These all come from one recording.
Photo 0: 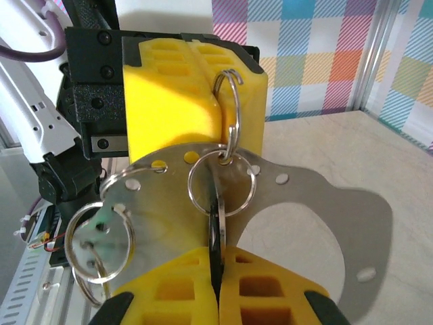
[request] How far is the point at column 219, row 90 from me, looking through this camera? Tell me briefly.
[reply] Estimated at 2.9in.
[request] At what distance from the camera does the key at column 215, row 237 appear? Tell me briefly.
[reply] Maybe 2.9in.
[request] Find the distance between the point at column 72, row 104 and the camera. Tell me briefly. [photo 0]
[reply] It's 9.5in away.
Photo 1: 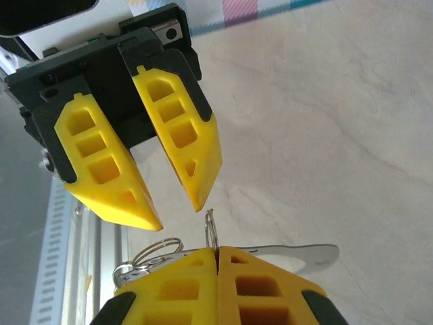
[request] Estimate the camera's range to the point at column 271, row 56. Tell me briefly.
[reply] Around 21.3in.
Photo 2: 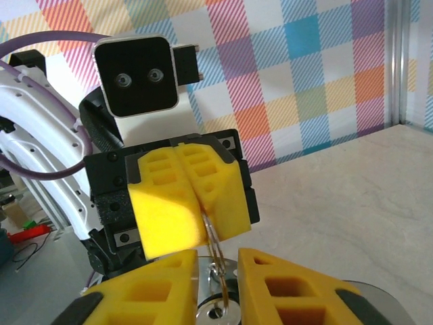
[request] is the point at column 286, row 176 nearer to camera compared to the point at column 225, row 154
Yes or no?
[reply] no
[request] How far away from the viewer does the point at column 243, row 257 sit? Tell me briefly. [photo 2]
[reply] Somewhere near 3.2in.
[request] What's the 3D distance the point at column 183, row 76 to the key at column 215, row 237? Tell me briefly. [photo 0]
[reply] Approximately 1.9in.
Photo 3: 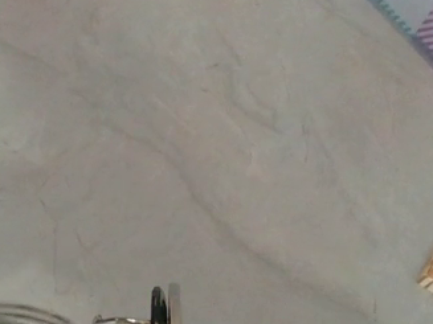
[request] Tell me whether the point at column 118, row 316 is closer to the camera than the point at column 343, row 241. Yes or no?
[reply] yes
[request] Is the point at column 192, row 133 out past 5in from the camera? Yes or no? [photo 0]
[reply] no
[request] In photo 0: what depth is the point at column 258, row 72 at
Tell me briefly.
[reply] 3.6in, roughly.
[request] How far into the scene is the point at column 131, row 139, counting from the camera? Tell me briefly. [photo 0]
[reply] About 3.3in from the camera.
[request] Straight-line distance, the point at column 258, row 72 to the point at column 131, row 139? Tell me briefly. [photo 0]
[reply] The distance is about 1.9in.
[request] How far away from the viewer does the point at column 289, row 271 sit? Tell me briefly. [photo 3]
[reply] Roughly 16.4in.
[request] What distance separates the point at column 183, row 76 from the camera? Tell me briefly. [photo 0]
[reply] 3.1in, roughly.
